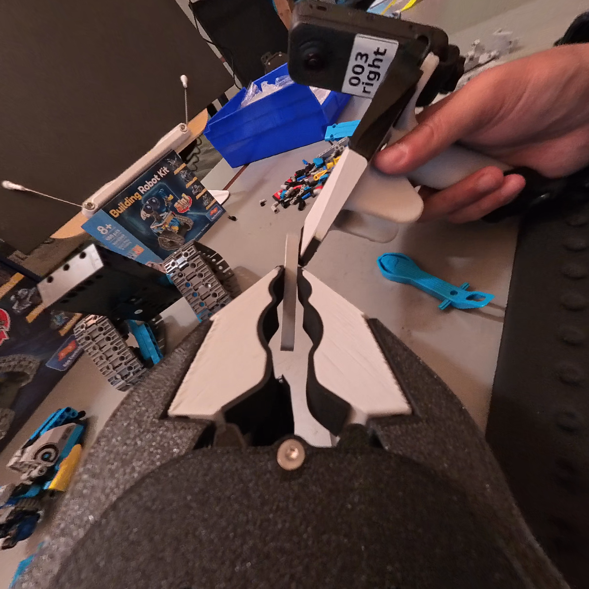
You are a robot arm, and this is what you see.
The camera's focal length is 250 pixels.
Let me know the depth of the spot at pixel (416, 309). [millimeters] Reply in plain English.

The camera is 194 mm from the spot at pixel (416, 309).

is the spot at pixel (377, 425) nearer to camera compared to the spot at pixel (378, 262)
Return a boolean.

true

Is it the case that the spot at pixel (69, 456) is closer to the camera than the spot at pixel (94, 66)? Return a boolean.

true

Find out if the spot at pixel (161, 159) is farther than 300 mm from the camera
Return a boolean.

true

